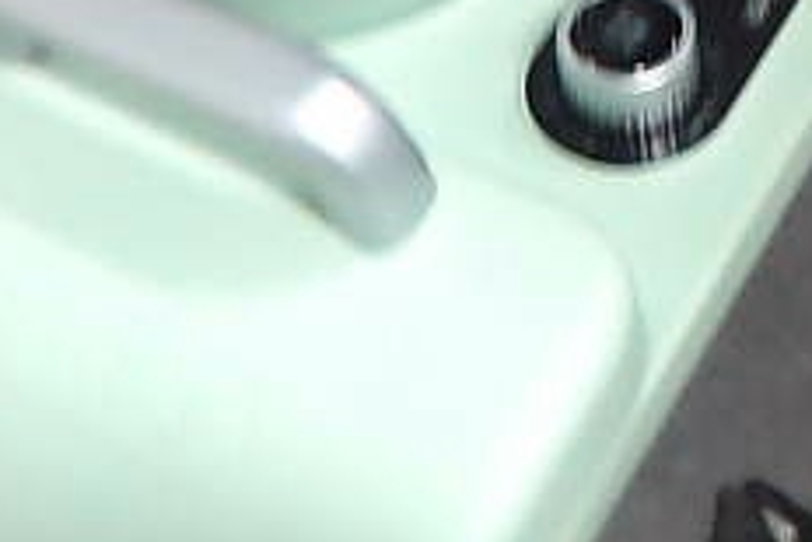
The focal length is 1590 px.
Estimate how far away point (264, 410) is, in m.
0.33
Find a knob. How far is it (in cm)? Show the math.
Location: (628, 50)
Endpoints: (554, 64), (698, 64)
Span in the image = 698 - 554 = 144 px
Physical span ~ 3.3 cm
Depth = focal length * physical span / span in the image = 1590 * 3.3 / 144 = 36.4 cm
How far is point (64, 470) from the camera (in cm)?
33.1
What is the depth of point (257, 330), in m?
0.34
